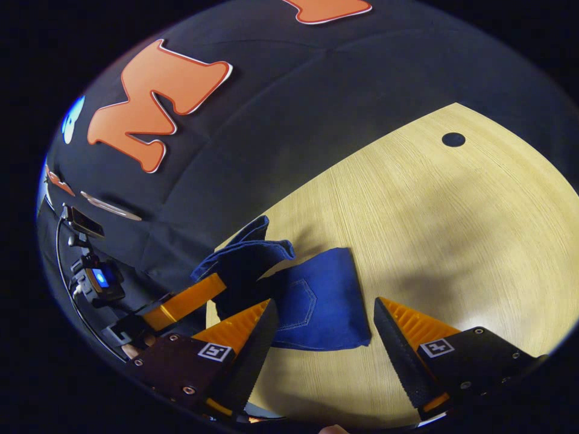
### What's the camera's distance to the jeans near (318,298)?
0.299 metres

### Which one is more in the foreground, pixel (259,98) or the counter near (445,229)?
the counter near (445,229)

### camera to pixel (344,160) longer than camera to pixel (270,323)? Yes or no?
yes

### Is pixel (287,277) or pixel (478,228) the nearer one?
pixel (478,228)

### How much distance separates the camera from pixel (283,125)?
0.383 metres

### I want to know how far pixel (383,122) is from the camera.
0.390 metres

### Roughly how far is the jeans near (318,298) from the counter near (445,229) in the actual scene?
0.248 metres

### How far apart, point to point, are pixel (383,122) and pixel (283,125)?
0.247 metres

